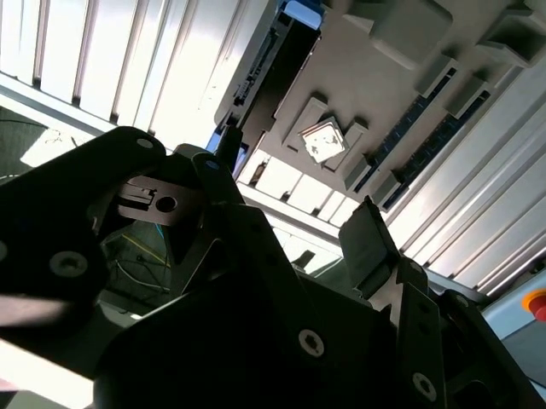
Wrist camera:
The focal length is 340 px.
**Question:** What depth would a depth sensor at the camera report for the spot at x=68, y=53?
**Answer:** 0.316 m

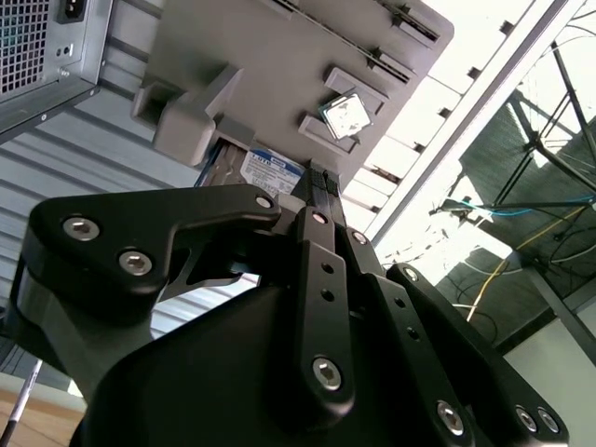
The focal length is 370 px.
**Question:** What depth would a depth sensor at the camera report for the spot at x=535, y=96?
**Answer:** 1.136 m

